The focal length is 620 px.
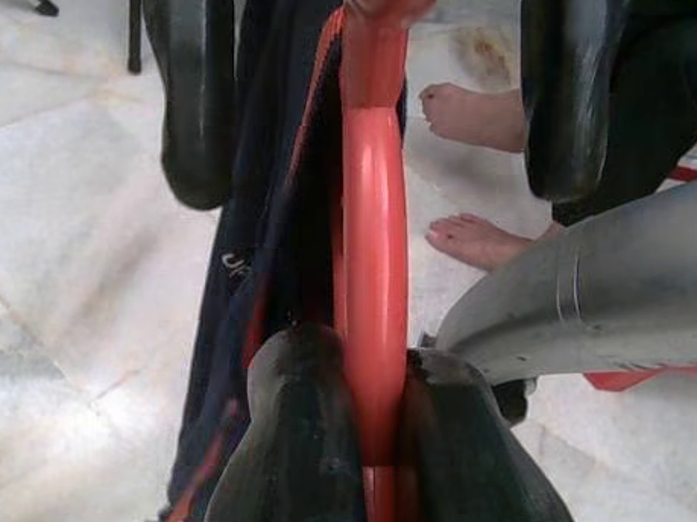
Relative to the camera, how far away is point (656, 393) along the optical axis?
3.038 feet

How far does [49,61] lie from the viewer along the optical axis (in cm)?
104.6

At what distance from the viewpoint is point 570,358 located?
1.293 ft

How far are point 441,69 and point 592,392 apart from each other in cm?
63.3

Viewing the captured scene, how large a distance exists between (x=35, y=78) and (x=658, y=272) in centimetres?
103.5

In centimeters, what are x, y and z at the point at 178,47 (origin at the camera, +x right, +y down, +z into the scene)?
(-3.3, -4.1, 11.9)

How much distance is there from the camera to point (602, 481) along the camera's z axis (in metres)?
0.851

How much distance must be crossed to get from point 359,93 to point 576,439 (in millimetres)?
897

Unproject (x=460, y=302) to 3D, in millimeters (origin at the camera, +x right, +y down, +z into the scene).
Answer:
(85, 32, 476)

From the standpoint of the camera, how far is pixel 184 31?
119 millimetres

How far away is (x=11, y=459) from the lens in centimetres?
74.7

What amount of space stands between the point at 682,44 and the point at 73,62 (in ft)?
3.019

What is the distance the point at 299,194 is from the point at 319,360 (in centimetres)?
4.3

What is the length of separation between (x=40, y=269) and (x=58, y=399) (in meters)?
0.203

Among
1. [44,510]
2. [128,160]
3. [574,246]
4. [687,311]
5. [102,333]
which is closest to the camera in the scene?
[687,311]

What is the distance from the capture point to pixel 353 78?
0.261ft

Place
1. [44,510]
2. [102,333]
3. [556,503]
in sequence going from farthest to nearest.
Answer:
[102,333] > [44,510] > [556,503]

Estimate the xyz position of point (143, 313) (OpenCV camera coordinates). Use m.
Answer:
(-0.299, 0.076, 0.873)

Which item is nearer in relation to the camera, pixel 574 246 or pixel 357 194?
pixel 357 194

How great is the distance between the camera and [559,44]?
0.122 m

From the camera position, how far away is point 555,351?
39.5 cm

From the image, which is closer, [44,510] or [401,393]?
[401,393]

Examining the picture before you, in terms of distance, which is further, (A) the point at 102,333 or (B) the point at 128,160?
(B) the point at 128,160
